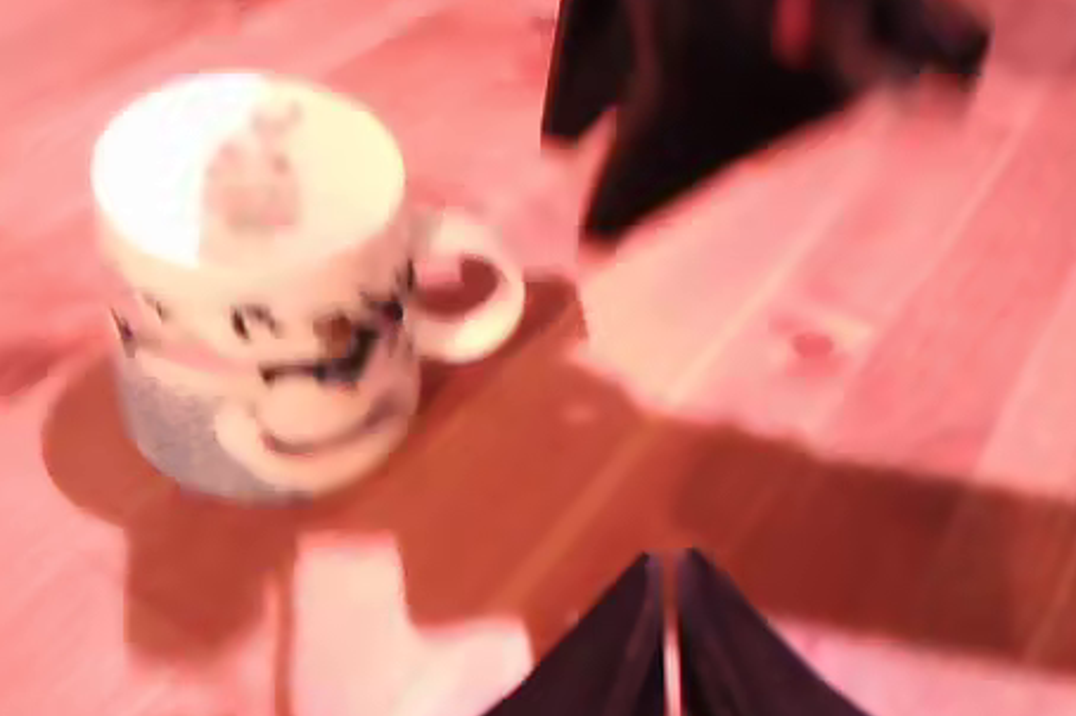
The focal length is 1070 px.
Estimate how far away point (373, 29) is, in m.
0.443
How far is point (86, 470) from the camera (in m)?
0.287
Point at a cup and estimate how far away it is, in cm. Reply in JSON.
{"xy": [266, 243], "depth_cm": 24.1}
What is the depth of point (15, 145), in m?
0.362
